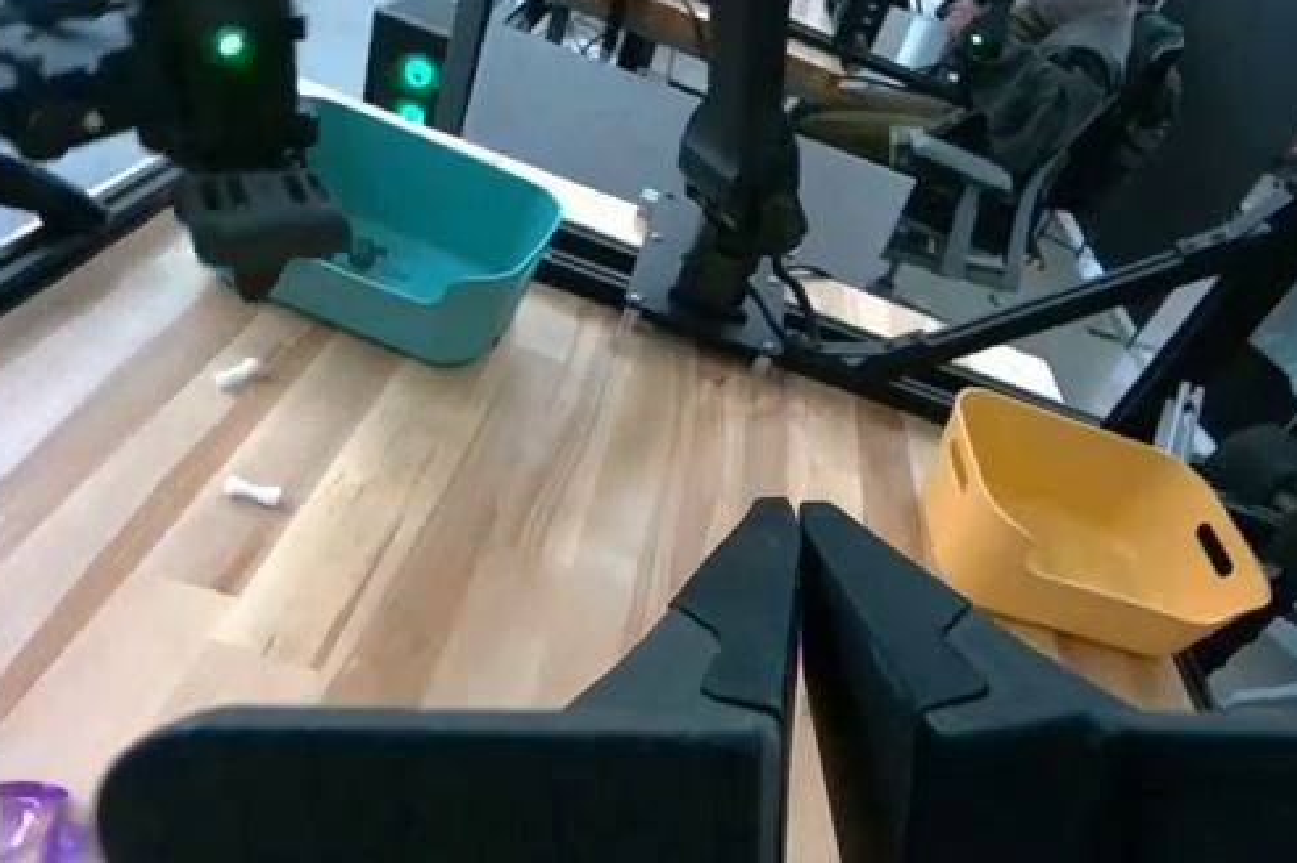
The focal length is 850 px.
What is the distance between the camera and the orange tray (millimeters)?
Approximately 640 mm
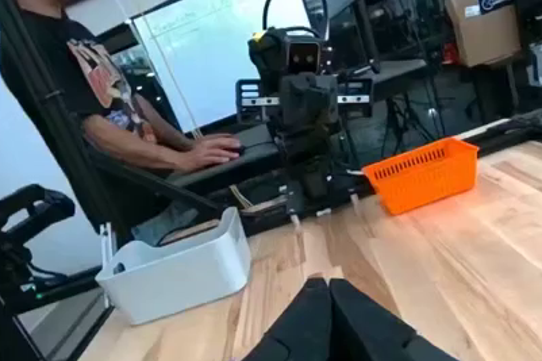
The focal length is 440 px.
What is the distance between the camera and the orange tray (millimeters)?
Approximately 613 mm
